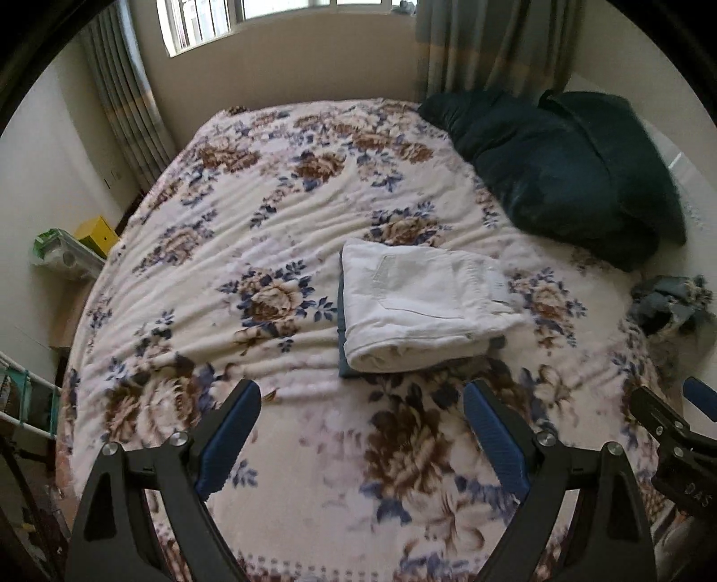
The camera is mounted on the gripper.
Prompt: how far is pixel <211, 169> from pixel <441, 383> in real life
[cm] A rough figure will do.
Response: around 93 centimetres

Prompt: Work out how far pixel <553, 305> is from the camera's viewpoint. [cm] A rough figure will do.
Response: around 49 centimetres

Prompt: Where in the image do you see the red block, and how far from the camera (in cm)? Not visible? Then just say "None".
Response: None

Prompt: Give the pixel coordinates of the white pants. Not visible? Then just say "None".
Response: <421, 305>

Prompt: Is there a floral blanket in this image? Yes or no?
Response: yes

